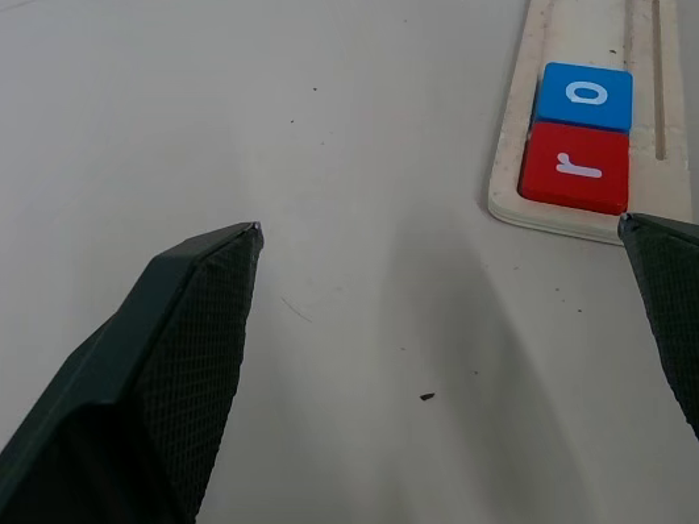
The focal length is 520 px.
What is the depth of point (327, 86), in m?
0.218
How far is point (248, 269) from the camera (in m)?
0.094
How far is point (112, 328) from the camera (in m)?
0.063
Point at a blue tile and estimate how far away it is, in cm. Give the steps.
Location: (578, 95)
Edges: (540, 90), (630, 102)
Size in pixels = sqrt((630 - 540)^2 + (102 - 90)^2) = 91 px
Real size ≈ 3.1 cm
Distance from the camera = focal length * real size / size in pixels = 520 * 3.1 / 91 = 17.7 cm
